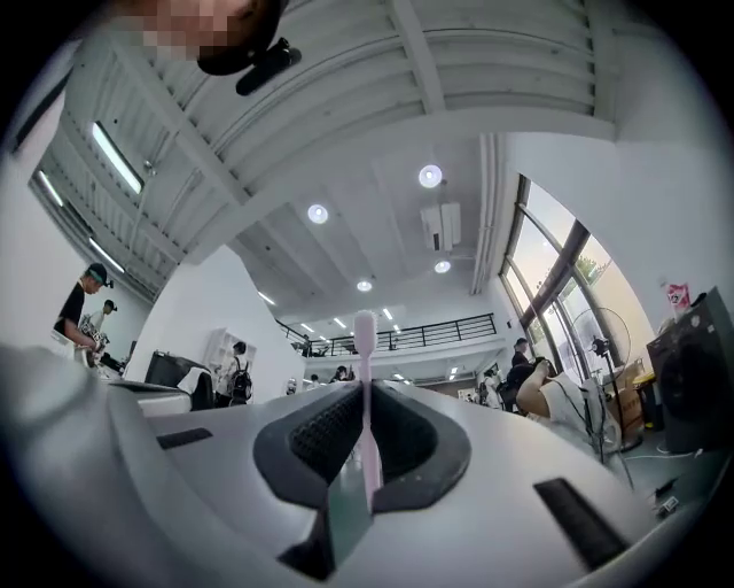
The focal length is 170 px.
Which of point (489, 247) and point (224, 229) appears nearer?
point (224, 229)

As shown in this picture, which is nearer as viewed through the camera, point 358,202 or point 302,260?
point 358,202

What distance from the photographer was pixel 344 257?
6.28 meters

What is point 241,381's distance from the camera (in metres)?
1.97

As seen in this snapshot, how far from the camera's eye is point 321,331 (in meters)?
7.62

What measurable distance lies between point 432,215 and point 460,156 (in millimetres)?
1630

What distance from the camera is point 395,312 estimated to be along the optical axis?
656.8 cm

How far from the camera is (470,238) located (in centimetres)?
502.6

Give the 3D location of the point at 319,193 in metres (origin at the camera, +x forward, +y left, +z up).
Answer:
(4.349, 1.376, 2.858)

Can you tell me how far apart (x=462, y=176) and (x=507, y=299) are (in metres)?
3.67

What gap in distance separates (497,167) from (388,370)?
694.5cm

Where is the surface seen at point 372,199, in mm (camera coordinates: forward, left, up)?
(4490, -104, 2700)

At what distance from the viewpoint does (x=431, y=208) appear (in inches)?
156.99

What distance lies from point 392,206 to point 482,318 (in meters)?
4.68

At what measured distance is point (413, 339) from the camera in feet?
19.39

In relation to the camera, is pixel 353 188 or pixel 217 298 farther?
pixel 353 188

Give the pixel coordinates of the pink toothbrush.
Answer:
(365, 343)

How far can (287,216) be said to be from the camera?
4.82 metres
